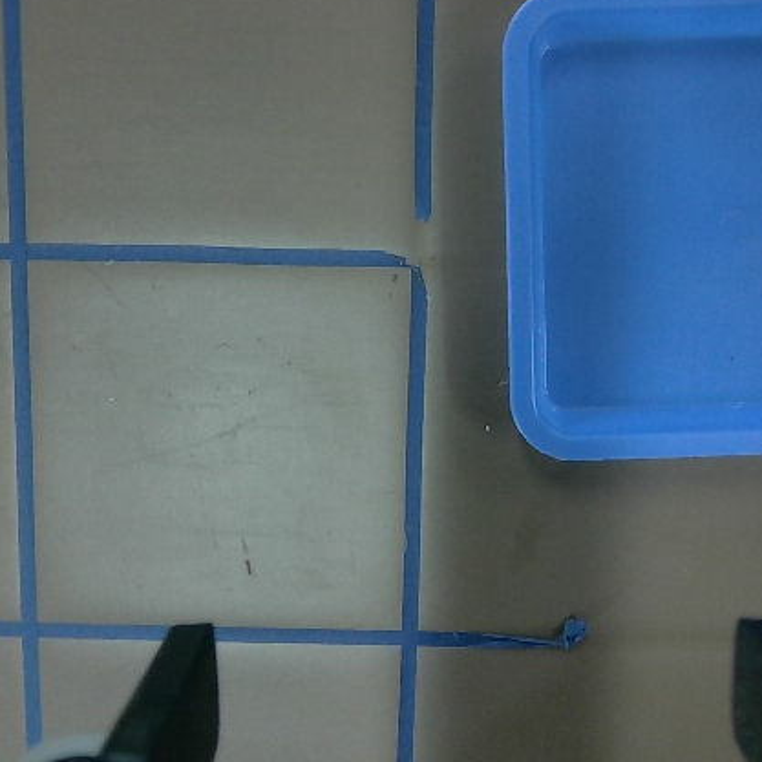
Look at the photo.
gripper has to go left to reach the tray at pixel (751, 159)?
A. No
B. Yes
A.
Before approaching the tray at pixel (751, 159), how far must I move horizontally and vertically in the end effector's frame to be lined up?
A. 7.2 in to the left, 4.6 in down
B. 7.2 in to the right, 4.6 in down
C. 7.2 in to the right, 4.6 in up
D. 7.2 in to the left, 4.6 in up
C.
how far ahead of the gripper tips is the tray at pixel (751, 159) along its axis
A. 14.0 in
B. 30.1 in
A.
